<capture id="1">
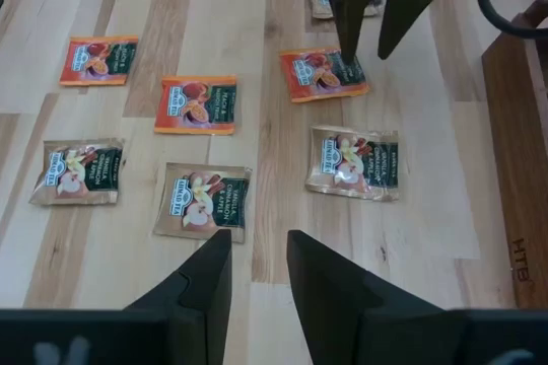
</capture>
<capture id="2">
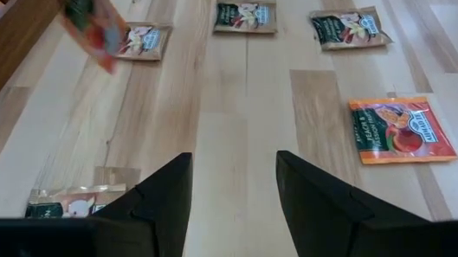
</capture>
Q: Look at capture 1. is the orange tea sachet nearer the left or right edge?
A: left
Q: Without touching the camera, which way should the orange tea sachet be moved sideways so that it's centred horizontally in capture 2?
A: left
